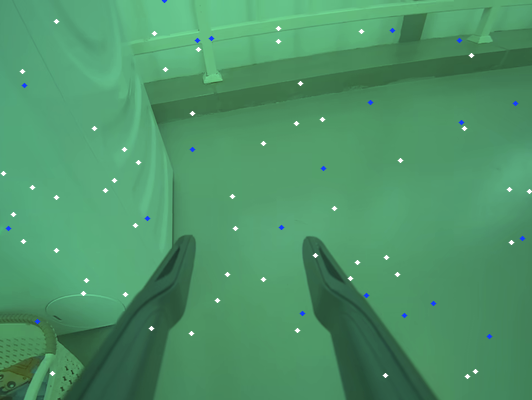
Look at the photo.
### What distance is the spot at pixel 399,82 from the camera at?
45.8 in

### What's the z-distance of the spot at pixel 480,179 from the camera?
28.5 in

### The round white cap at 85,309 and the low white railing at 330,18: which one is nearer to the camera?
the round white cap

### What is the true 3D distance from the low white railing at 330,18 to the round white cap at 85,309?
48.3 in

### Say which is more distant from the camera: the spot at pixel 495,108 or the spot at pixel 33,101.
the spot at pixel 495,108

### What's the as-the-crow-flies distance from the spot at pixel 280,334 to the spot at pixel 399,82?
43.8 in

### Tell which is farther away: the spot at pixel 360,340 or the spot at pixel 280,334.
the spot at pixel 280,334

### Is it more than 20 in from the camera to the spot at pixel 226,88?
yes

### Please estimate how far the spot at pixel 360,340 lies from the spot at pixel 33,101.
10.7 in

